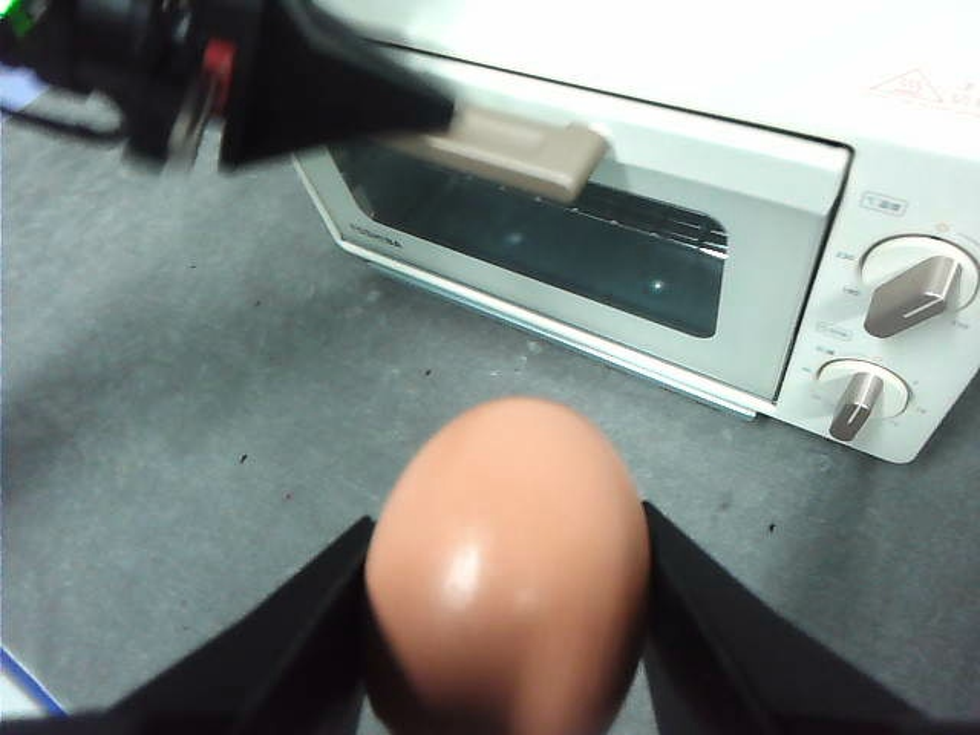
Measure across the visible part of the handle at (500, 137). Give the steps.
Real size ≈ 2.6 cm
Opposite edges: (489, 179), (507, 115)
Size in pixels = √((507 − 489)² + (179 − 115)²) = 66 px
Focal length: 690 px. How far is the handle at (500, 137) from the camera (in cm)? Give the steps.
Distance = focal length × real size ÷ size in pixels = 690 × 2.6 ÷ 66 = 27.2 cm
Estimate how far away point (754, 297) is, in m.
0.294
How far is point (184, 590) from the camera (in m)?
0.379
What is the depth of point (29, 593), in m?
0.394
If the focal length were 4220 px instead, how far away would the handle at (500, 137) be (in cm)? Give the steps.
Distance = focal length × real size ÷ size in pixels = 4220 × 2.6 ÷ 66 = 166.2 cm
